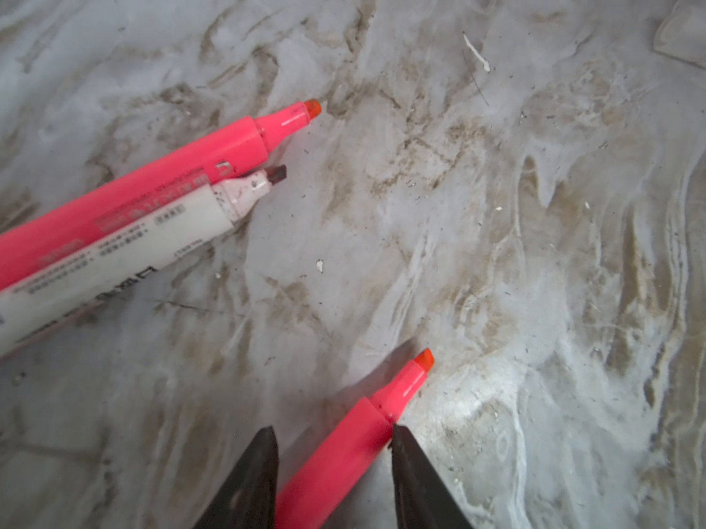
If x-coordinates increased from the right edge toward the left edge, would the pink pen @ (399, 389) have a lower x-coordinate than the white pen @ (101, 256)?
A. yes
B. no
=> A
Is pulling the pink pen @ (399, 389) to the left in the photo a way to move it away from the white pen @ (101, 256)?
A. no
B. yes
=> A
